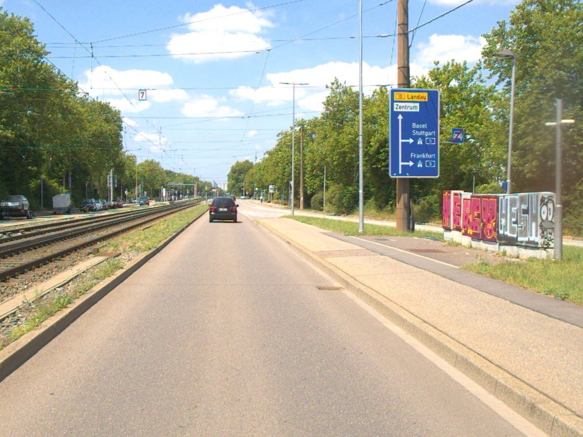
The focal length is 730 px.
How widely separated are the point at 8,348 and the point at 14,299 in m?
3.43

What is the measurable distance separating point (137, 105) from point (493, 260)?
60.0 feet

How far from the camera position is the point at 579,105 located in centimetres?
4364

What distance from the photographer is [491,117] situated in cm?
5343

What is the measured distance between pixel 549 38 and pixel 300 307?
35.0 meters

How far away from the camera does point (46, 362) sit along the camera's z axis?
6.56 meters

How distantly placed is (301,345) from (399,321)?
206 centimetres

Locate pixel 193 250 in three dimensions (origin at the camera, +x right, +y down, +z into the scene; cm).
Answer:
(-289, 89, 2128)

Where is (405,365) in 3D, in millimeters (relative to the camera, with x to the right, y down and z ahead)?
(1044, 1287, 6829)

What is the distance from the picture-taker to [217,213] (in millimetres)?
44604

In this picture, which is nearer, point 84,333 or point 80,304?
point 84,333

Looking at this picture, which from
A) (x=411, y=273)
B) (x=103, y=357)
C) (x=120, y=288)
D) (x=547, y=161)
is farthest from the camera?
(x=547, y=161)

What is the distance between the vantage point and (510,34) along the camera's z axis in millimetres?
43771

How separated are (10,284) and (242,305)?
16.7ft

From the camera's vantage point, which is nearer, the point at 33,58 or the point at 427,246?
the point at 427,246

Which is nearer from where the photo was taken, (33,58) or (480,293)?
(480,293)

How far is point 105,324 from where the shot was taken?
8658mm

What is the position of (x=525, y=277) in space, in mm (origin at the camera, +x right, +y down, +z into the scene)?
(3544, 846, 11326)

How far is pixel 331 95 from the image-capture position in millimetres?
76898

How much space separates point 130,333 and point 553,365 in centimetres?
440

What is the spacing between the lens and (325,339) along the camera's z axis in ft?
26.1

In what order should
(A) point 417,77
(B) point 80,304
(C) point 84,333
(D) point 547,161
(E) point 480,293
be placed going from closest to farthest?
(C) point 84,333 → (B) point 80,304 → (E) point 480,293 → (D) point 547,161 → (A) point 417,77

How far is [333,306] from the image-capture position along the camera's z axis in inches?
415
